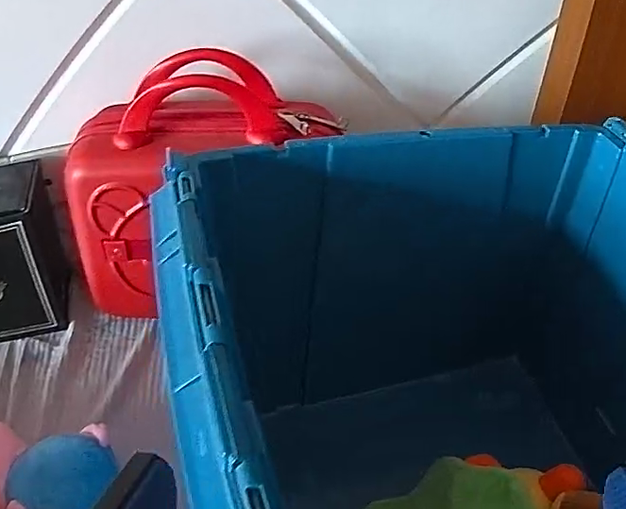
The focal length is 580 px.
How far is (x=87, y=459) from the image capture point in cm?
45.0

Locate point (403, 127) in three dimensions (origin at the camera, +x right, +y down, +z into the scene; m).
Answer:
(0.112, -0.162, 0.716)

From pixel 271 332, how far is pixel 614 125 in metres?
0.372

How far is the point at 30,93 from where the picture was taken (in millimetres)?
610

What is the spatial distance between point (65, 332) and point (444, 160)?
486 mm

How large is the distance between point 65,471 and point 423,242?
1.234 feet

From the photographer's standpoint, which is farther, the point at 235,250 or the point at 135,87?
the point at 135,87

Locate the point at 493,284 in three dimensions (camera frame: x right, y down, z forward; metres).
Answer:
(0.185, 0.030, 0.576)

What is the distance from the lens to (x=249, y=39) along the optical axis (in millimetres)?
641

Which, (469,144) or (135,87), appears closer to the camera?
(469,144)

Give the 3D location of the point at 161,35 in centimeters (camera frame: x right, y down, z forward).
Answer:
(-17.6, -25.0, 61.6)

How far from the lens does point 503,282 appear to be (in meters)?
0.577

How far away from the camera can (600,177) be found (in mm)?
491

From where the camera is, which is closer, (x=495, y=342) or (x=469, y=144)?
(x=469, y=144)

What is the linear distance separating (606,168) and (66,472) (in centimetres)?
55.2

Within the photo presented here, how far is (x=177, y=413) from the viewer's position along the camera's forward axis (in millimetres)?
268

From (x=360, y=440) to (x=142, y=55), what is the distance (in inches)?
19.23

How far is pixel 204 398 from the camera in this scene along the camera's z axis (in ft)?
0.838

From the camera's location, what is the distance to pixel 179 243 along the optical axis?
332 millimetres

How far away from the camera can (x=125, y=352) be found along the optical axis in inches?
25.28

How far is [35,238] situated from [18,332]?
136 millimetres
